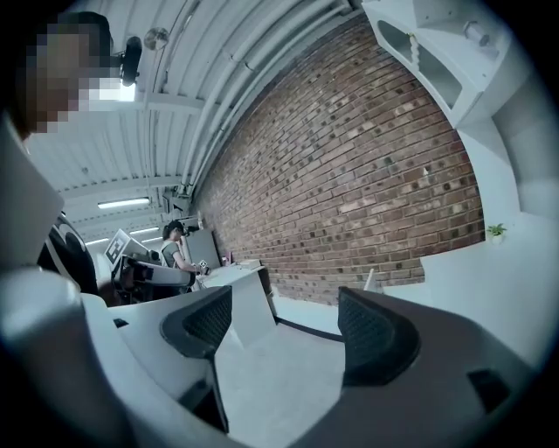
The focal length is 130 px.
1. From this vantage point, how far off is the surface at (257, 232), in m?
about 1.46 meters
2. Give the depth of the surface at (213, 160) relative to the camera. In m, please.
about 2.02 meters
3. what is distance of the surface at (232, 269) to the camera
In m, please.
about 1.67 meters
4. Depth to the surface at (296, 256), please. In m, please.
about 1.13 meters
